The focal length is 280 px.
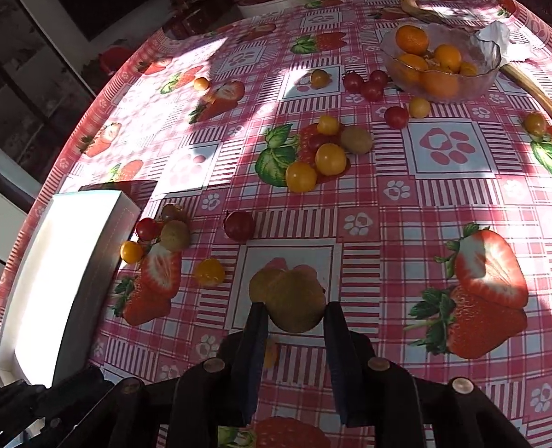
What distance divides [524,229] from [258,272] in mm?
190

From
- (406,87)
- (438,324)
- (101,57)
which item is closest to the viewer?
(438,324)

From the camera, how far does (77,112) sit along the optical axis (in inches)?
63.40

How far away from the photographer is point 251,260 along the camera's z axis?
204 millimetres

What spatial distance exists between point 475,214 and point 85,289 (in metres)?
0.327

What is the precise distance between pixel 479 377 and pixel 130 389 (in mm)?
169

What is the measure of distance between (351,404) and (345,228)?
139 mm

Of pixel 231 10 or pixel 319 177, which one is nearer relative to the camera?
pixel 319 177

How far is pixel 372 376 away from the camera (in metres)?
0.069

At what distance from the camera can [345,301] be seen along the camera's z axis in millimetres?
165

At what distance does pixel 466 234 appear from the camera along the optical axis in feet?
0.516

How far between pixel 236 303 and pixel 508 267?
18.8 centimetres

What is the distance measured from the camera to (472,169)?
17.8 cm

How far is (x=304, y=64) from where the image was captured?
33.1cm

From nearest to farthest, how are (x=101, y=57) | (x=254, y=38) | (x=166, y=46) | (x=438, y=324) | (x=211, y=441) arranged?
(x=211, y=441) < (x=438, y=324) < (x=254, y=38) < (x=166, y=46) < (x=101, y=57)

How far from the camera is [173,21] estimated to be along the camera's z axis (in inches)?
97.07

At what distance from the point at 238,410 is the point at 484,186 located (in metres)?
0.211

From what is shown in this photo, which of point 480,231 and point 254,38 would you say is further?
point 254,38

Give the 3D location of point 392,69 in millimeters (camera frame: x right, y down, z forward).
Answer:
(106, -148, 222)

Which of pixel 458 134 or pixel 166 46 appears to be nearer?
pixel 458 134

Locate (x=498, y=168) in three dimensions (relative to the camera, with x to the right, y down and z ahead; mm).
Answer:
(174, -48, 170)

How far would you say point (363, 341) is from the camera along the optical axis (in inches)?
3.40

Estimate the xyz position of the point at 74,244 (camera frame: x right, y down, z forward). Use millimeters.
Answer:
(-262, 21, 300)
